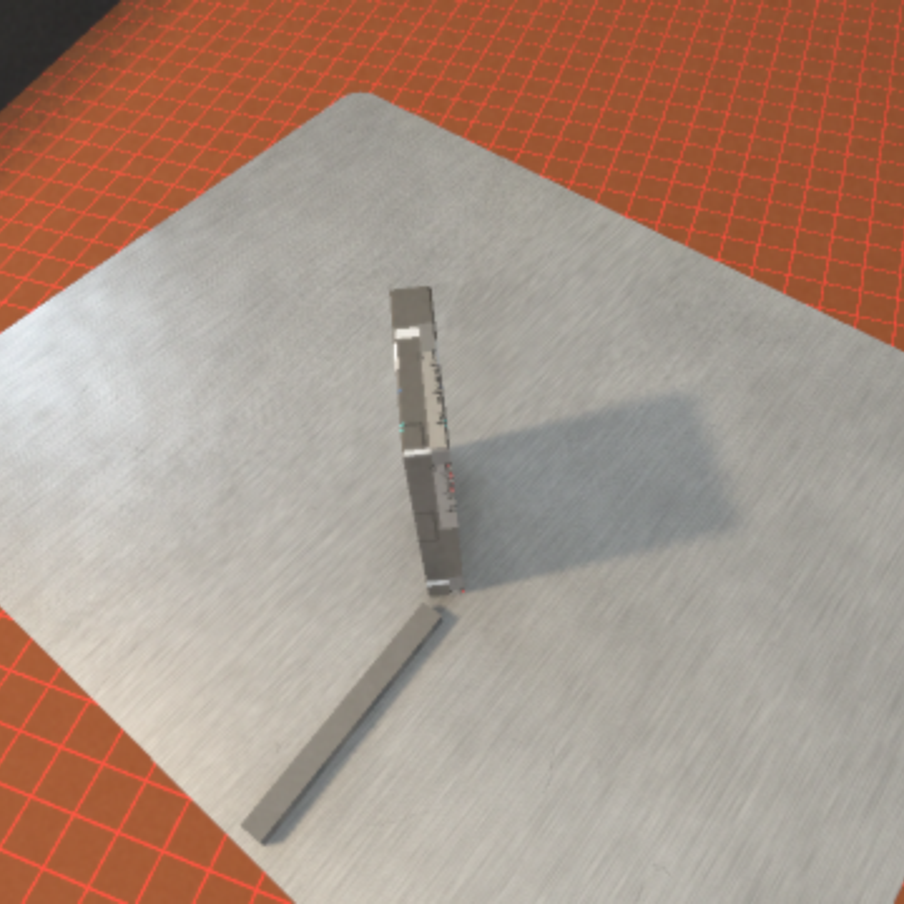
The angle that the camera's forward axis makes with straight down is 34 degrees.
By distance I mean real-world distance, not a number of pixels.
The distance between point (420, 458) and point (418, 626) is 8cm.
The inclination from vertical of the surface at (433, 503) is 0 degrees.
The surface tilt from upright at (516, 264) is 90 degrees.
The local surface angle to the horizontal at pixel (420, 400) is 0 degrees.
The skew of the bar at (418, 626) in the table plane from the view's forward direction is 42 degrees.
